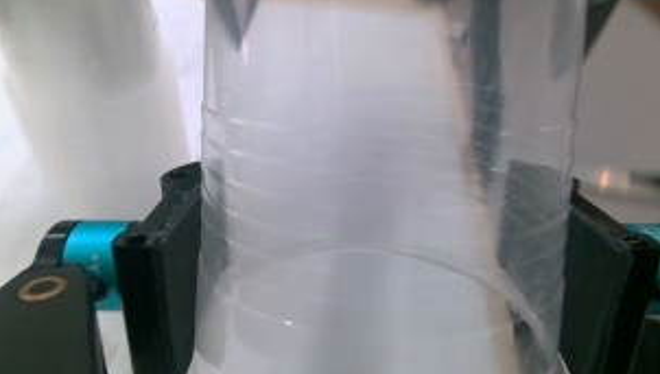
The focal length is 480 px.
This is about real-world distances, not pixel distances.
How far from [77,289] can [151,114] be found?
0.517ft

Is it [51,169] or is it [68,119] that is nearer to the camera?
[68,119]

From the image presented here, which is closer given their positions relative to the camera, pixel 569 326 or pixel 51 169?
pixel 569 326

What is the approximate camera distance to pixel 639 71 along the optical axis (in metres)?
1.64

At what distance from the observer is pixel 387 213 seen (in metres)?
0.08

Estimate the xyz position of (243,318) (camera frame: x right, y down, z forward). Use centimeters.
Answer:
(-1.6, 2.4, 8.7)

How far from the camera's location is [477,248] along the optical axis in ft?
0.27

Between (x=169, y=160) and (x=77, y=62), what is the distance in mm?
63

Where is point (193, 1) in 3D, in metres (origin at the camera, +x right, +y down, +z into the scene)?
(-0.153, -0.209, 0.529)

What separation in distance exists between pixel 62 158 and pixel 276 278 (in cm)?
16.7

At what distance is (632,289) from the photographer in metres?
0.08

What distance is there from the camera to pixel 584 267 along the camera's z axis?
8.5 centimetres

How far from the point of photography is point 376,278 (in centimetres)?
8.4

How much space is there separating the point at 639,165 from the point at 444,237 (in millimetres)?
1491

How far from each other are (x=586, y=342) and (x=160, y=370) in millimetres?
75

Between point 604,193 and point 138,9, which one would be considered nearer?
point 138,9

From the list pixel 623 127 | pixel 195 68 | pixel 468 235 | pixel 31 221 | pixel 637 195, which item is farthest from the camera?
pixel 623 127

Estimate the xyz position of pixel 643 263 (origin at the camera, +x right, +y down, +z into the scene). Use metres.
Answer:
(0.050, 0.012, 0.076)

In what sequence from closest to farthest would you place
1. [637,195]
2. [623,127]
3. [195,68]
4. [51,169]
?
[51,169] < [195,68] < [637,195] < [623,127]

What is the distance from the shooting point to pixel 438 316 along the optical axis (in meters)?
0.08

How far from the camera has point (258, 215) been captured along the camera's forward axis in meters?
0.09

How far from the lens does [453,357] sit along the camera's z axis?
8.5 cm

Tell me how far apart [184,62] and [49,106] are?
0.24 m
